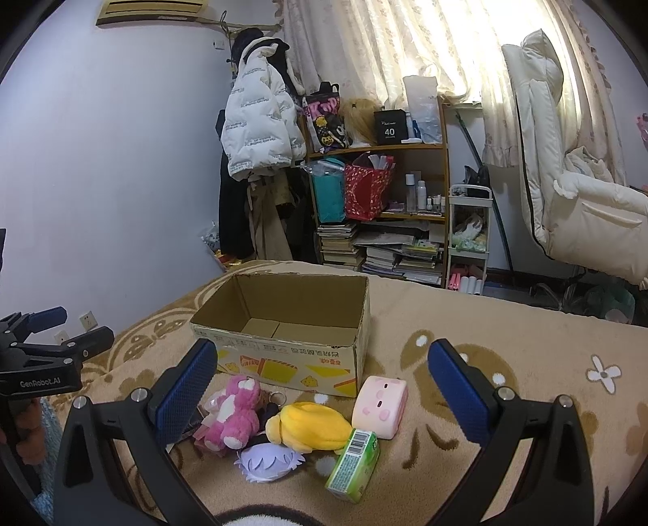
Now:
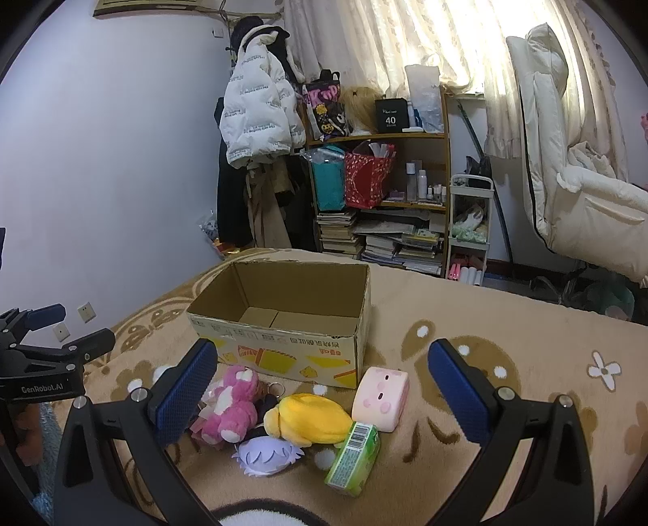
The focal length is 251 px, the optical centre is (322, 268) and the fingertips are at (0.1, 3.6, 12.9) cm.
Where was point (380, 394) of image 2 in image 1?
[379, 402]
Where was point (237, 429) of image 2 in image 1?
[240, 436]
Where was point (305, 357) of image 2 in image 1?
[305, 367]
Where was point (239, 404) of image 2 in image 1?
[242, 412]
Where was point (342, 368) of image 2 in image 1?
[342, 377]
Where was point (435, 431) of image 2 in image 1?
[434, 438]
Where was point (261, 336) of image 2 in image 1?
[263, 346]
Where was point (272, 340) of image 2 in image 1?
[273, 350]
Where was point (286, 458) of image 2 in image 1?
[287, 465]
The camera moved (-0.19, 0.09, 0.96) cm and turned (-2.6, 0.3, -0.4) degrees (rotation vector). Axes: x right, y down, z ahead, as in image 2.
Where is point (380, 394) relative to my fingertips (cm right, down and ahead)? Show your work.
Same point in image 1: (379, 402)
Lens distortion: too large to triangulate
Depth: about 24.4 cm
Right of the camera: about 6.3 cm
Down from the camera: about 13.8 cm
From the fingertips = (right, down, depth) - fingertips = (6.3, 13.8, 24.4) - (0.1, 3.6, 12.9) = (6.2, 10.2, 11.5) cm
Between the fingers? no
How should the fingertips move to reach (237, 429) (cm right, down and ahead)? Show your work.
Same point in image 1: (240, 436)
Lens distortion: too large to triangulate
Depth: about 20.6 cm
Right of the camera: about -8.7 cm
Down from the camera: about 16.5 cm
From the fingertips = (right, down, depth) - fingertips = (-8.7, 16.5, 20.6) - (0.1, 3.6, 12.9) = (-8.8, 12.9, 7.7) cm
Between the fingers? no
